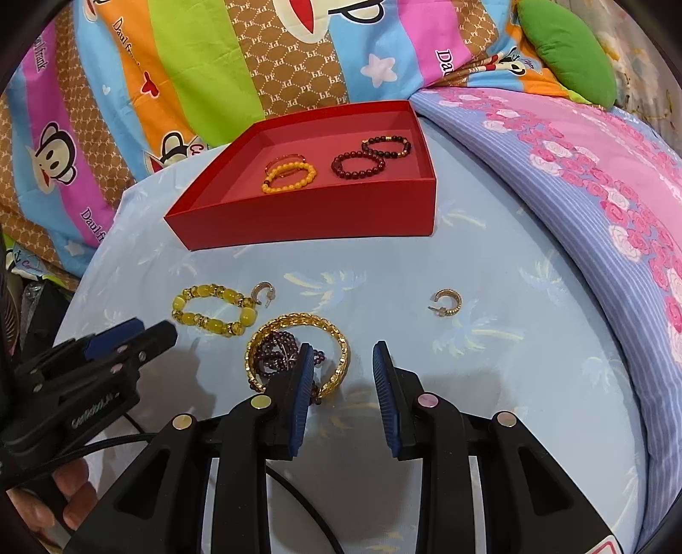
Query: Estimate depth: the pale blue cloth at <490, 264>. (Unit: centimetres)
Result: Approx. 16 centimetres
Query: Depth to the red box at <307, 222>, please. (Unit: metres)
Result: Approx. 0.20 metres
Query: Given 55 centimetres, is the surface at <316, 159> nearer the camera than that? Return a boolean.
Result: True
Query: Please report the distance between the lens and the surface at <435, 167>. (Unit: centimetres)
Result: Approx. 25 centimetres
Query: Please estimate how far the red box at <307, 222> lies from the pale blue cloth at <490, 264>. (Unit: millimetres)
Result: Approx. 138 millimetres
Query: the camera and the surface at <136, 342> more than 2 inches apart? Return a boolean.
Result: True
